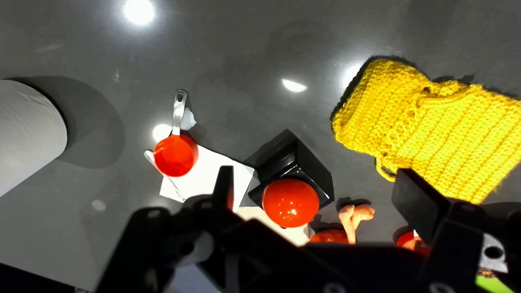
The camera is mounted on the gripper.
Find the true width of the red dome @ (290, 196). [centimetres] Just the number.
8.6
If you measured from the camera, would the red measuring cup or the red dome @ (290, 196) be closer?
red dome
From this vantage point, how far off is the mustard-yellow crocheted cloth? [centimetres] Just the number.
42.6
